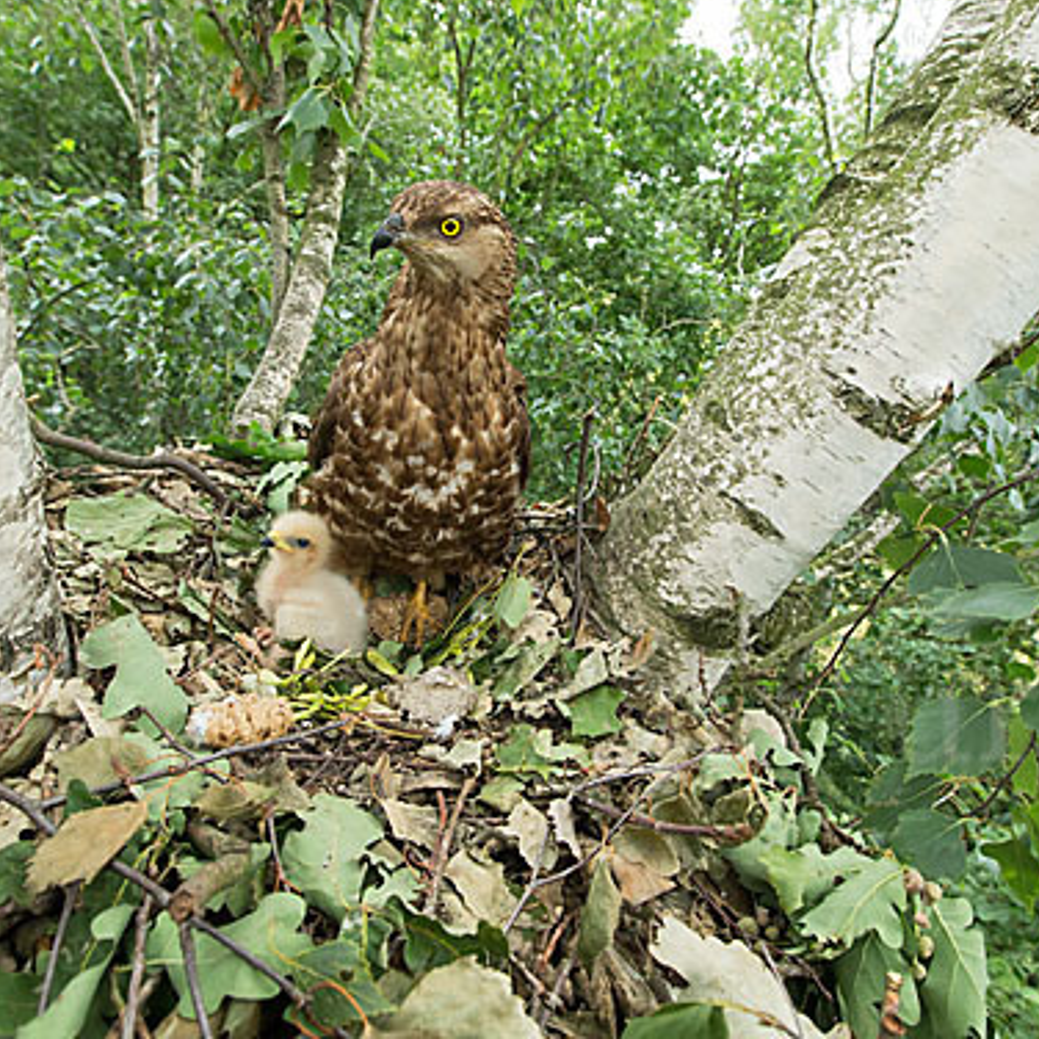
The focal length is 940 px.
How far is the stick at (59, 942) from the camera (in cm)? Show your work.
Opposite edges: (75, 884), (39, 1014)
Physical size ≈ 4.4 cm
Apparent size = sqrt((75 - 39)^2 + (1014 - 884)^2) = 135 px
Distance from the camera = focal length * physical size / apparent size = 940 * 4.4 / 135 = 30.6 cm
